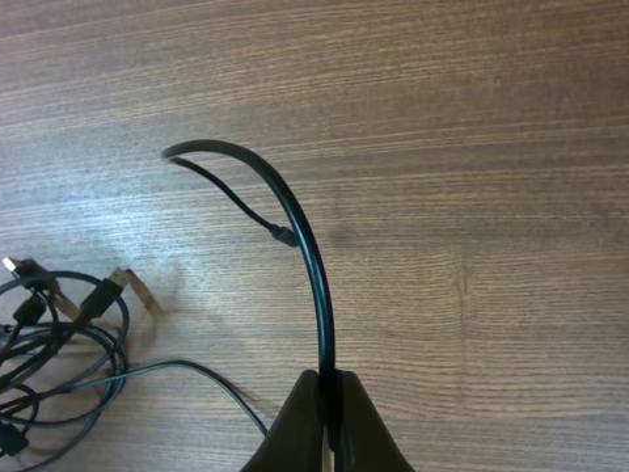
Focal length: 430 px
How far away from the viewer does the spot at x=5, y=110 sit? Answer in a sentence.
Seen from the camera, the spot at x=5, y=110 lies at a depth of 0.333 meters.
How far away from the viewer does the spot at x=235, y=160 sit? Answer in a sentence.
Seen from the camera, the spot at x=235, y=160 lies at a depth of 0.287 meters.
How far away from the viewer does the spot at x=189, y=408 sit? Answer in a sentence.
Seen from the camera, the spot at x=189, y=408 lies at a depth of 0.284 meters.
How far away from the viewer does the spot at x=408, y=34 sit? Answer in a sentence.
Seen from the camera, the spot at x=408, y=34 lies at a depth of 0.266 meters.
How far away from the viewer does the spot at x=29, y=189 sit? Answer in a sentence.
Seen from the camera, the spot at x=29, y=189 lies at a depth of 0.324 meters.
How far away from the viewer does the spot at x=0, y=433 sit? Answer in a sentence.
Seen from the camera, the spot at x=0, y=433 lies at a depth of 0.290 meters.
